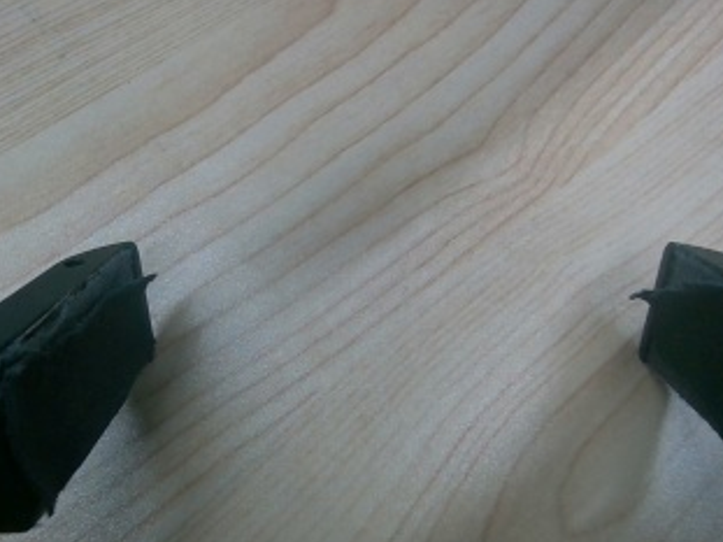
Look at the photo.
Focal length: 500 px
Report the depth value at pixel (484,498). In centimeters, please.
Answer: 10.9 centimeters
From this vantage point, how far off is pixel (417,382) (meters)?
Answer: 0.115 meters
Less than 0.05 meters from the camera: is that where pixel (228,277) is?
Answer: no
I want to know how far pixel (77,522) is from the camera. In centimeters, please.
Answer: 10.4 centimeters
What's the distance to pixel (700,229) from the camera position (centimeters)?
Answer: 12.9 centimeters
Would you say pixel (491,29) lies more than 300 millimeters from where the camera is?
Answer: no
